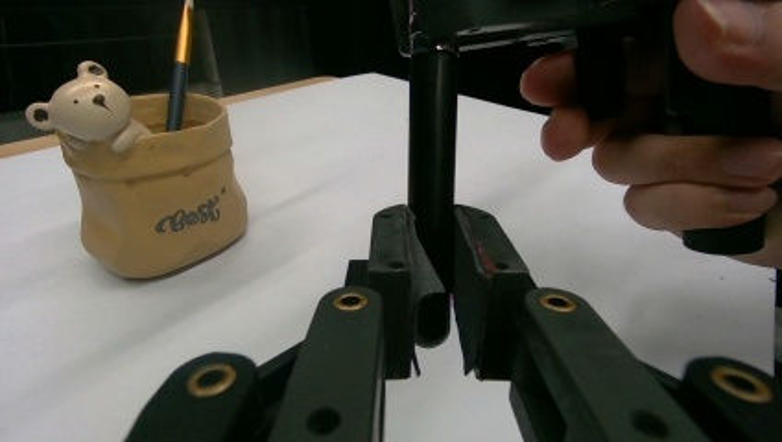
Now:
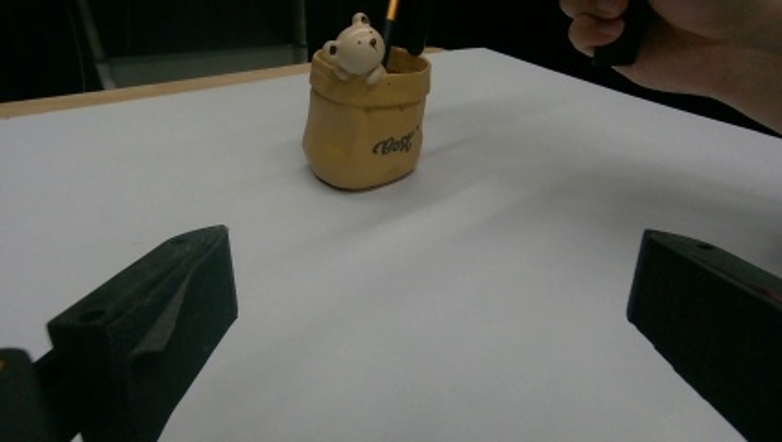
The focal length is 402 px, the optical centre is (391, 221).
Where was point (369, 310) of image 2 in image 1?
out of view
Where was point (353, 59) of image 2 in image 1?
[75, 124]
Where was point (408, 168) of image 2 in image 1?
[228, 237]
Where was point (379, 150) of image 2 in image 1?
[166, 227]
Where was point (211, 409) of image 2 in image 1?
out of view
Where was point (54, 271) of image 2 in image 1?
out of view
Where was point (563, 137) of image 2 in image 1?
hidden
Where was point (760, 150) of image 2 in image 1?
hidden
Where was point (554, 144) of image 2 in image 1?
hidden
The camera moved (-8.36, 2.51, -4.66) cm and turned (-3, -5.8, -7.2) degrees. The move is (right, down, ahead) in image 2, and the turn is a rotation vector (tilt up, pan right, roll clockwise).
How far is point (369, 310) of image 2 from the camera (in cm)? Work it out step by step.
Same point in image 1: out of view, so can't triangulate
Depth by eye ~ 19.2 cm
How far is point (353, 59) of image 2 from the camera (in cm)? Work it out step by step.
Same point in image 1: (75, 124)
Lens distortion: small
Without the rotation = (75, 124) rotated by (3, 5.8, 7.2) degrees = (146, 74)
Disparity in x = 146 - 353 = -207 px
Pixels from centre = 146 - 391 = -245 px
Depth = (focal length * move right - pixels from centre * move ahead) / disparity = (402 * (-8.36) - (-245) * (-4.66)) / (-207) = (-3360.72 - 1141.7) / (-207) = -4502.42 / (-207) = 21.8 cm
